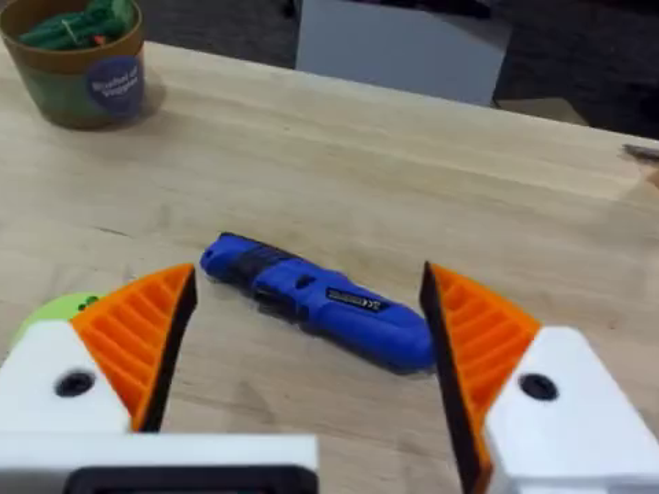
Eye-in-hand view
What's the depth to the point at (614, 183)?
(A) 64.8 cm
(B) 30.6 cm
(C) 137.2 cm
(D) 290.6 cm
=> A
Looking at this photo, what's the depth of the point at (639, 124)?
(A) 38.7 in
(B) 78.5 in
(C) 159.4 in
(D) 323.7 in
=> B
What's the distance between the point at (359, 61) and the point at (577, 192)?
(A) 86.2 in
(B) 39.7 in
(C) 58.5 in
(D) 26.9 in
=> B
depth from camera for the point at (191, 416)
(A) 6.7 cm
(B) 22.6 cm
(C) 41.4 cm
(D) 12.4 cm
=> C
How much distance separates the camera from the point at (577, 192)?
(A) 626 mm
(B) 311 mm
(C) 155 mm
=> A
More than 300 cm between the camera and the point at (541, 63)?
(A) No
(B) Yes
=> A
